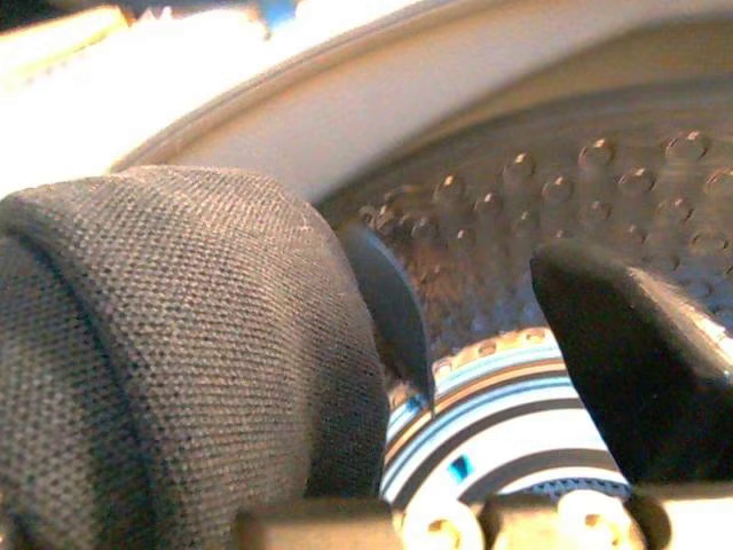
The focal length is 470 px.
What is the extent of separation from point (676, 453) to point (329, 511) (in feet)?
0.180

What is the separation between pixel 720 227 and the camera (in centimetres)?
28.9

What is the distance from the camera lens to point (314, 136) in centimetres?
20.6

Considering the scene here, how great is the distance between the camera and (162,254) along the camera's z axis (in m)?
0.060

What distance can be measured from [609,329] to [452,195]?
0.758 ft

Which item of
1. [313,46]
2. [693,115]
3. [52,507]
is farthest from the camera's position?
[693,115]

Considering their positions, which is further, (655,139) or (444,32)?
(655,139)

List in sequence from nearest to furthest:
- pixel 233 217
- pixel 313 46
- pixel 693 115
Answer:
pixel 233 217, pixel 313 46, pixel 693 115

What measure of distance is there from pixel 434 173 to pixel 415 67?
0.088m

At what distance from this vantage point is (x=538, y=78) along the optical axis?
22.3cm

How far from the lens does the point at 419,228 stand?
32.4 cm

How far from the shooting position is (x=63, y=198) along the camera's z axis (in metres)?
0.062

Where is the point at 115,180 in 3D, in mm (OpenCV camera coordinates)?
(-37, -13, 68)

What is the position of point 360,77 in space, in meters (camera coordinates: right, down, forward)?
(-0.003, -0.081, 0.195)

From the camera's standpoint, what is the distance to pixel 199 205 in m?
0.069

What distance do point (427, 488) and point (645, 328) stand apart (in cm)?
54.3

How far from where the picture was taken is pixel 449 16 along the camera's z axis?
185 mm

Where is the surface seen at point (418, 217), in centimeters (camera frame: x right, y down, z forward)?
(3.5, -3.6, 31.4)

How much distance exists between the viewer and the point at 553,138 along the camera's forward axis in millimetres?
267

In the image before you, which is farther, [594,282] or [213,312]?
[594,282]

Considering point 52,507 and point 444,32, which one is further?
point 444,32

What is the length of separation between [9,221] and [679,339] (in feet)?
0.306
